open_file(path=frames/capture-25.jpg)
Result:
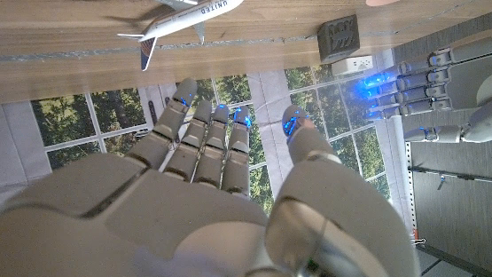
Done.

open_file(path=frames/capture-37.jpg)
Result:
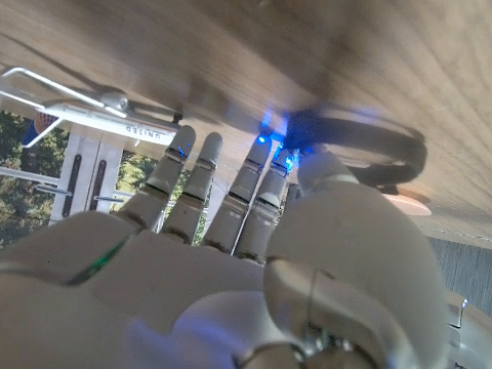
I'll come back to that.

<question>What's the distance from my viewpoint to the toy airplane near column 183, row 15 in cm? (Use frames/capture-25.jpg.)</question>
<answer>19.5cm</answer>
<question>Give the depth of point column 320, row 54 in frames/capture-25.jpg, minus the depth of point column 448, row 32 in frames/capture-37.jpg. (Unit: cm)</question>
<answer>33.8cm</answer>
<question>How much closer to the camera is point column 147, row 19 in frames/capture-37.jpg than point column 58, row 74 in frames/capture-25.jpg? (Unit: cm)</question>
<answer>23.7cm</answer>
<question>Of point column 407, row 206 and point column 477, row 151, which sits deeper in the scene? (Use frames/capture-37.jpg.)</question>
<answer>Point column 407, row 206</answer>
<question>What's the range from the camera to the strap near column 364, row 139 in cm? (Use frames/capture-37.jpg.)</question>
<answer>12.8cm</answer>
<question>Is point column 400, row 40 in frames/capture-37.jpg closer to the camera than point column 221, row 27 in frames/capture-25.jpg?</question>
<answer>Yes</answer>
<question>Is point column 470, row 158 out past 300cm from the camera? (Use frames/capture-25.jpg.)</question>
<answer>No</answer>
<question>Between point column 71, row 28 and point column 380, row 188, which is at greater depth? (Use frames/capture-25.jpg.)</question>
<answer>Point column 380, row 188</answer>
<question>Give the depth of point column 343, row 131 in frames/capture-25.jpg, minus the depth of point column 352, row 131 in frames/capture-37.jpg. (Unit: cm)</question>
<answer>68.0cm</answer>
